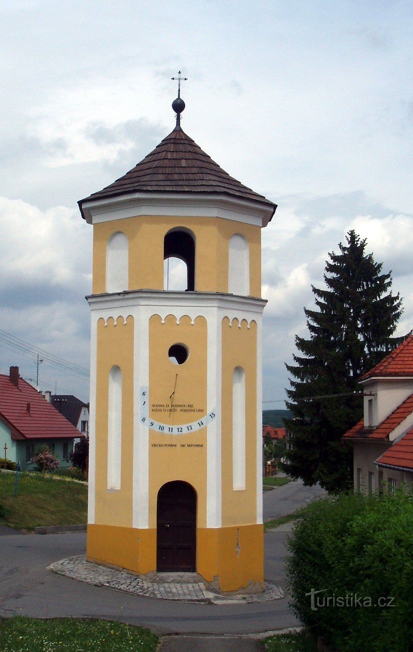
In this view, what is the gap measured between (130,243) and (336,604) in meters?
10.5

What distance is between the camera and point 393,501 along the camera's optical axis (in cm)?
916

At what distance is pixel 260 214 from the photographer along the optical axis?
1854 centimetres

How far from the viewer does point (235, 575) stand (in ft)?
55.0

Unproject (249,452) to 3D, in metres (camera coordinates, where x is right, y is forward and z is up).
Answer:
(1.01, 17.81, -2.95)

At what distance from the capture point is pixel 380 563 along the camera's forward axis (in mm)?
7923

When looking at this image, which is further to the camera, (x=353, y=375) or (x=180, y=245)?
(x=353, y=375)

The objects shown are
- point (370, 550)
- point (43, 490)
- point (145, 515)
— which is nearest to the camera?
point (370, 550)

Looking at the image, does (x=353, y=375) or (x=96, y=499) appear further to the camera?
(x=353, y=375)

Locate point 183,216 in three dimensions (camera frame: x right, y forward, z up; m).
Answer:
(-0.54, 17.56, 2.51)

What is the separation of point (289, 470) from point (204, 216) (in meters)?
20.3

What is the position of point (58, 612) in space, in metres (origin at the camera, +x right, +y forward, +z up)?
(-2.57, 13.17, -4.96)

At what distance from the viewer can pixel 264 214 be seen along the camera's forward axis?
1864 centimetres

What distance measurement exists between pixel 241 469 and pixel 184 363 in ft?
9.35

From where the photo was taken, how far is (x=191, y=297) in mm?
17223

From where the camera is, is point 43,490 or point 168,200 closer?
point 168,200

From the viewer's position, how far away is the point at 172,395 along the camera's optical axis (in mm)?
16982

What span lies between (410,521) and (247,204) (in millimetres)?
11590

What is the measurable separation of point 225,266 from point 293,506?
30.4 metres

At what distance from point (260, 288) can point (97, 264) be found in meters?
4.00

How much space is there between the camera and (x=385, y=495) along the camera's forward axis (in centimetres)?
978

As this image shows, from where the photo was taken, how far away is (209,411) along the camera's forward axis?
16993mm

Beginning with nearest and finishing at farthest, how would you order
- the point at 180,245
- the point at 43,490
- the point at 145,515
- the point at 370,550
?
1. the point at 370,550
2. the point at 145,515
3. the point at 180,245
4. the point at 43,490
